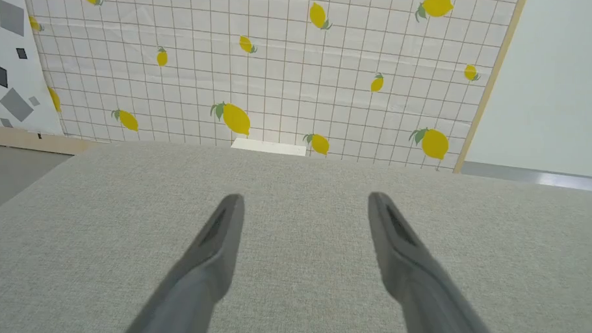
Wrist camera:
- camera-to-point <414, 23> distance: 31.7 in.
- estimated depth of point <285, 196>: 13.9 in.
- point <322, 145> depth value: 38.7 in.
- straight-line distance point <191, 128> to point <322, 145>: 16.2 in.
- point <291, 89> camera distance: 35.7 in.
